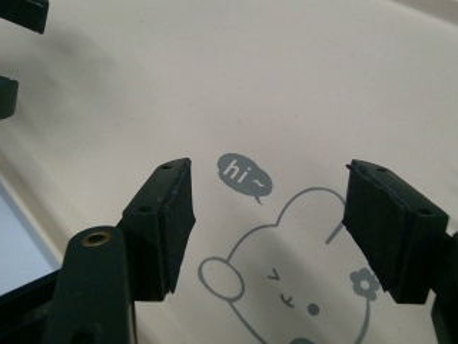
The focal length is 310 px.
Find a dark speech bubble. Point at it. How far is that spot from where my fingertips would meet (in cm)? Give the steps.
Where the fingertips would meet: at (267, 190), depth ≈ 11.2 cm
Dark speech bubble: at (242, 175), depth ≈ 15.6 cm
Ahead = object depth - fingertip depth = 15.6 - 11.2 = 4.4 cm
Right of the fingertips ≈ -0.9 cm
Down from the fingertips ≈ -0.5 cm
Straight-line distance = √(ahead² + right² + down²) = √(4.4² + (-0.9)² + (-0.5)²) = 4.5 cm
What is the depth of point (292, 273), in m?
0.13
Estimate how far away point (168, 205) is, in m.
0.07
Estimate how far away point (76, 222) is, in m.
0.15
